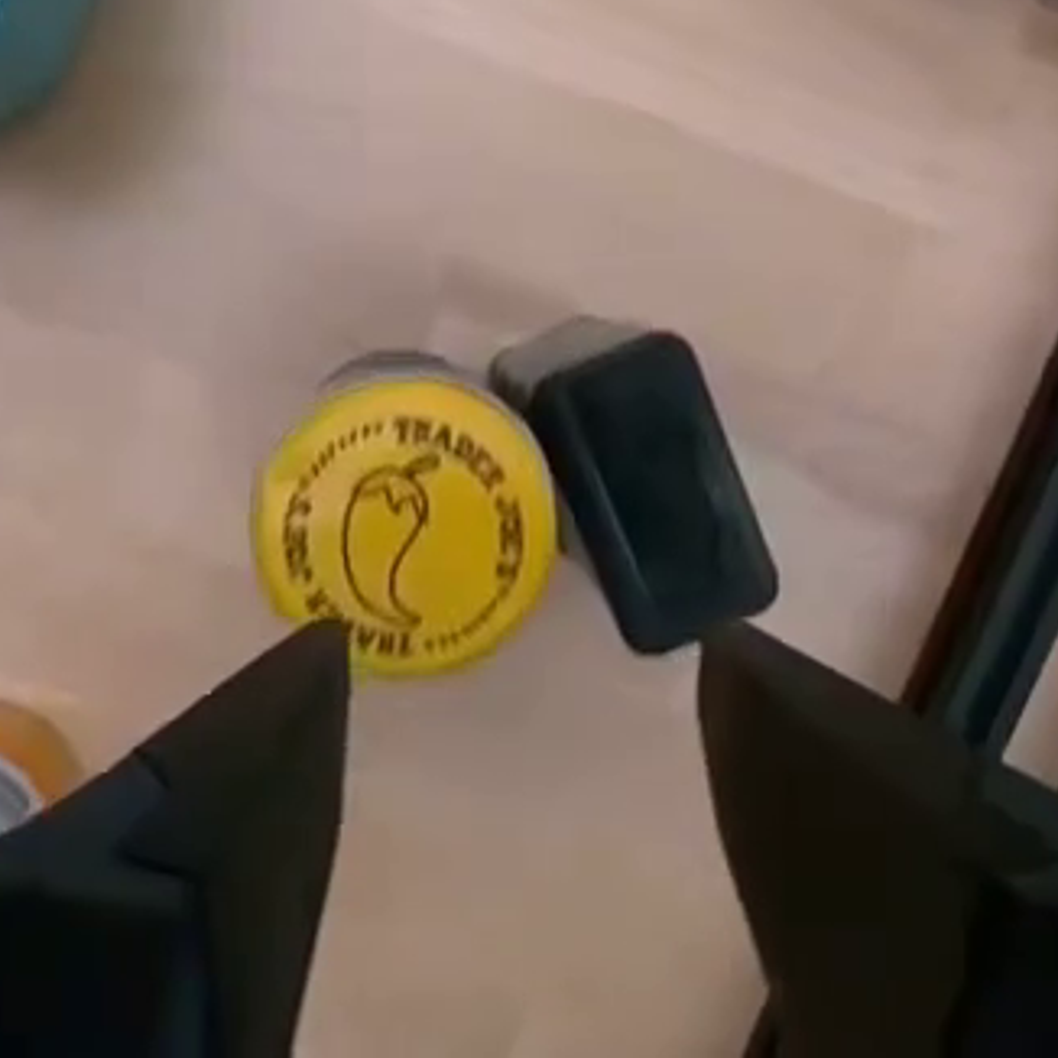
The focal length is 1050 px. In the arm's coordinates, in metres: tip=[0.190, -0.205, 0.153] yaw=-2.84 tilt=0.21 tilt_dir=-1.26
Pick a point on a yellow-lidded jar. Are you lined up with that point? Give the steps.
Yellow-lidded jar: at (404, 543)
Going straight down, the gripper lands at: (495, 546)
Offset right in the picture ≈ -0.014 m
Offset up in the picture ≈ 0.001 m
Picture right, in the arm's axes = (cos(yaw), sin(yaw)) = (cos(-2.84), sin(-2.84)) = (-0.955, -0.297)
Picture up, in the arm's axes = (-sin(yaw), cos(yaw)) = (0.297, -0.955)
Move = offset right × picture right + offset up × picture up = -0.014 × (-0.955, -0.297) + 0.001 × (0.297, -0.955) = (0.014, 0.003) m
New position = tip + move = (0.190, -0.205) + (0.014, 0.003) = (0.204, -0.202) m
Distance to move = √(0.014² + 0.003²) = 0.014 m
Lined up (within 0.02 m)? 0.014 < 0.02, so yes
